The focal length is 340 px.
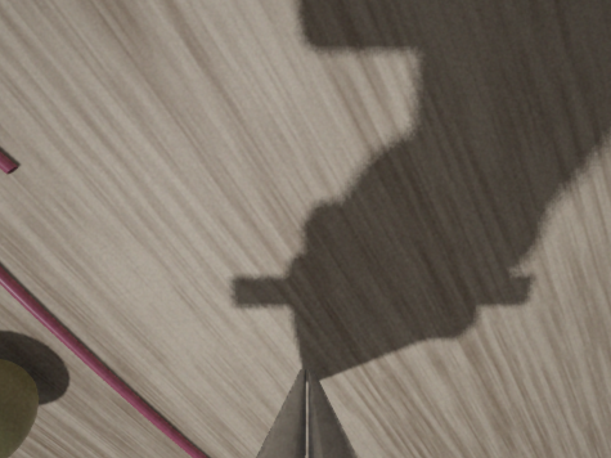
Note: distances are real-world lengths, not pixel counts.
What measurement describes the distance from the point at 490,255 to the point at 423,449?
110mm

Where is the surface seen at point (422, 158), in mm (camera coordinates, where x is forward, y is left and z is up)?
(111, -38, 23)

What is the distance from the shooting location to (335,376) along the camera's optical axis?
151 millimetres

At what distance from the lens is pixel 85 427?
0.163 meters

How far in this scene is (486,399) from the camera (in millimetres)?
157

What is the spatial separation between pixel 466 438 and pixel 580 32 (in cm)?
17.2

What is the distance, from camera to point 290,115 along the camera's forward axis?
10.5cm

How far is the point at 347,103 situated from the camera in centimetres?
10.4

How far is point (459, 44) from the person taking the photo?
9.7 cm

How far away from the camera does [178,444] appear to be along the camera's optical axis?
16.3 cm

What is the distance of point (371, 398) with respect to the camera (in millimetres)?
156

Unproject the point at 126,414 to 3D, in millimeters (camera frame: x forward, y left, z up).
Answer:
(160, 82, -86)

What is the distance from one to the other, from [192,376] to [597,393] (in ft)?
0.595

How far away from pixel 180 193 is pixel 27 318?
0.085m

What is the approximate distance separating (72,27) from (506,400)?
215mm

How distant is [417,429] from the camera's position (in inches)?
6.51

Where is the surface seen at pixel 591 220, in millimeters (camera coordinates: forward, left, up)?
(121, -100, 3)
